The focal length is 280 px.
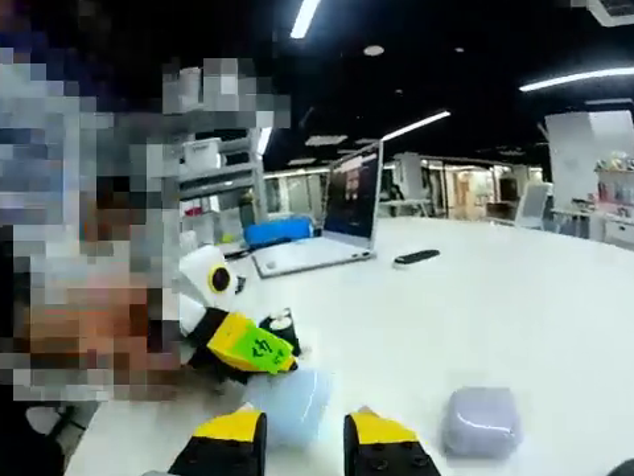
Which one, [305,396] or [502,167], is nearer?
[305,396]

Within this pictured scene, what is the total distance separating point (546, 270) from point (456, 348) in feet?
1.125

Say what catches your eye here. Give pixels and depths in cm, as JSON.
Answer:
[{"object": "lilac earbud case", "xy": [482, 419], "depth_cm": 10.6}]

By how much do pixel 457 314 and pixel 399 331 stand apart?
0.261ft

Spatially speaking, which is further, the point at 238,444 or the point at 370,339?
the point at 370,339

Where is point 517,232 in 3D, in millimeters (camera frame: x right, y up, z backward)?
(696, 50, -791)

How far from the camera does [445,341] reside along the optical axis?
230 mm

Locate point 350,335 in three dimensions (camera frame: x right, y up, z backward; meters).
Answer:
(0.035, -0.100, -0.274)

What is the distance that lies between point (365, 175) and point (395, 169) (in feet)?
16.521

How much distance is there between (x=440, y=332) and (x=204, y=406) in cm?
23.1

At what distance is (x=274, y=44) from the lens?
8.278ft

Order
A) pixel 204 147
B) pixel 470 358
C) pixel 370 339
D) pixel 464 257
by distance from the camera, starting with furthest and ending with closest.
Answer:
pixel 204 147, pixel 464 257, pixel 370 339, pixel 470 358

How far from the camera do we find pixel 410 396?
0.548 feet

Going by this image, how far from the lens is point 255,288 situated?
0.484 metres

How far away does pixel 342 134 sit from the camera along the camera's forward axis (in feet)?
17.127

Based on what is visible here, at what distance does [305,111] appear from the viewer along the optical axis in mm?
4290

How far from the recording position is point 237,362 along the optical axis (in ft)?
0.448

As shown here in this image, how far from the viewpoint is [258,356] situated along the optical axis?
5.30 inches
